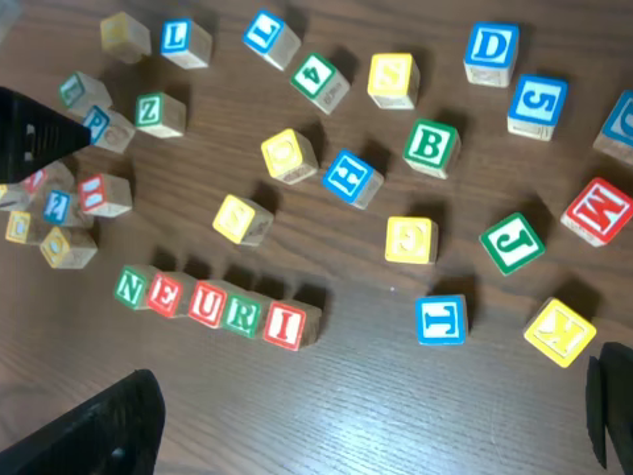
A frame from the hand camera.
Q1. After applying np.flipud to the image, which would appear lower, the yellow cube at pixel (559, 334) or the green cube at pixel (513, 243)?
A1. the green cube

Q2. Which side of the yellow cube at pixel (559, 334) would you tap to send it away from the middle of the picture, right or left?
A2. left

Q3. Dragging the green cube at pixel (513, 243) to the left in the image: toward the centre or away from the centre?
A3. toward the centre

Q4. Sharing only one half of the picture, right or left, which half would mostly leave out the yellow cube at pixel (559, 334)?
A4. left

